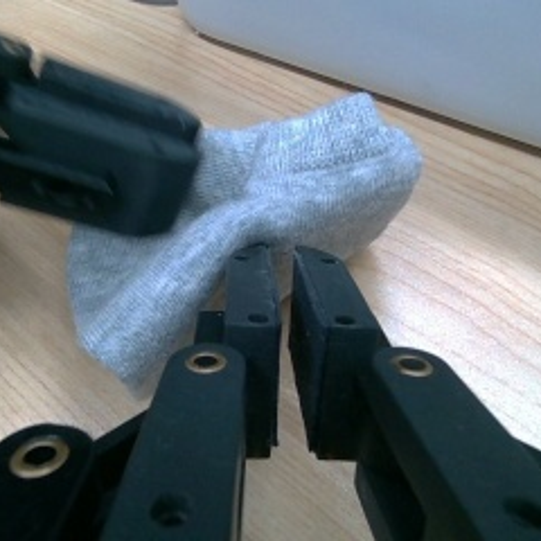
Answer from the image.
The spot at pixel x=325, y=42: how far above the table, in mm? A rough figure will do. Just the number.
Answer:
17
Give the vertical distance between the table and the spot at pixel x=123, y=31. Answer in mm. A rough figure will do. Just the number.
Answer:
0
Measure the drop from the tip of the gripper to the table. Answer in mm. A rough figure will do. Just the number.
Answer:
23
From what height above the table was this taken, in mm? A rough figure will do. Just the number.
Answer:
120
